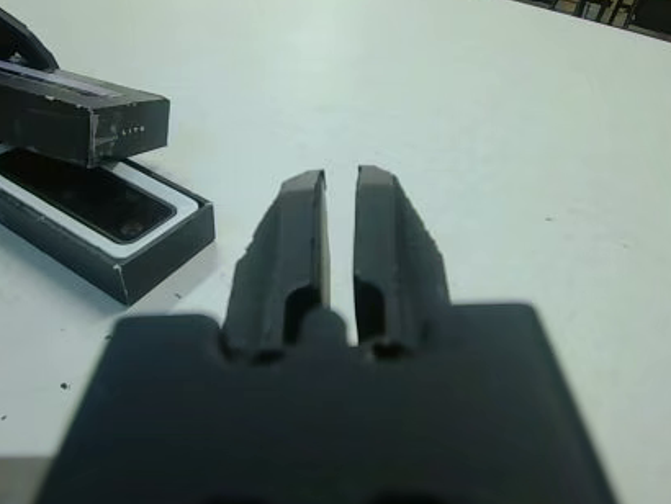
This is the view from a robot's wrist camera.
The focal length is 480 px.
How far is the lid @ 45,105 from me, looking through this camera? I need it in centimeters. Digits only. 19.8
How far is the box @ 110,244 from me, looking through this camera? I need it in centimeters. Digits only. 17.6
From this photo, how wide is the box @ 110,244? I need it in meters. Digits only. 0.044
